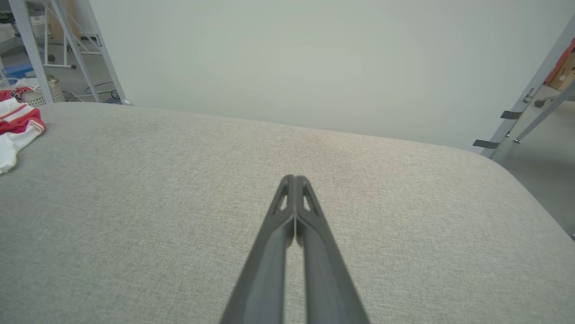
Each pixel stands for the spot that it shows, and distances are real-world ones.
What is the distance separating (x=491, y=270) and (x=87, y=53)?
3185mm

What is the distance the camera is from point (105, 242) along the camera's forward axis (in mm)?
225

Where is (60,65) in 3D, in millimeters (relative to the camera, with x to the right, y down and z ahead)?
(-1984, -843, 1827)

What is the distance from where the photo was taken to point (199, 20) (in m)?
0.565

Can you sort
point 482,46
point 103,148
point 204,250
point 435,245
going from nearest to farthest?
point 204,250 → point 435,245 → point 103,148 → point 482,46

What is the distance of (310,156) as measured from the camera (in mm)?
363

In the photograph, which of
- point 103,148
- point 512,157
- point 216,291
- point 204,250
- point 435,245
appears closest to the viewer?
point 216,291

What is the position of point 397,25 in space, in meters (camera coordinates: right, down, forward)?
(0.251, -0.307, 0.490)

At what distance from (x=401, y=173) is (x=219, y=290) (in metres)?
0.301

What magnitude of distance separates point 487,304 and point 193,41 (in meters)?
0.766

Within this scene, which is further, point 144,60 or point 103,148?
point 144,60

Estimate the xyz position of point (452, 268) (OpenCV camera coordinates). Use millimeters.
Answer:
(175, 114, 227)

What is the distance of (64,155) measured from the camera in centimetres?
32.8

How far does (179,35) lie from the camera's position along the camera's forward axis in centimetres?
60.0

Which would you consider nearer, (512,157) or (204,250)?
(204,250)

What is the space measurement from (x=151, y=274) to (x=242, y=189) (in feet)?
0.433

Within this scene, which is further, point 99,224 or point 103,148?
point 103,148

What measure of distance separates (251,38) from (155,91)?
1.294 ft

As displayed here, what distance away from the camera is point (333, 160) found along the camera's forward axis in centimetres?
36.0

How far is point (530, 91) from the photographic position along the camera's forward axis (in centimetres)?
51.0

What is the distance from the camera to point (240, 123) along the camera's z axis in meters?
0.455

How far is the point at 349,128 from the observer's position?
0.668 meters

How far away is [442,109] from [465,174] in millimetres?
296
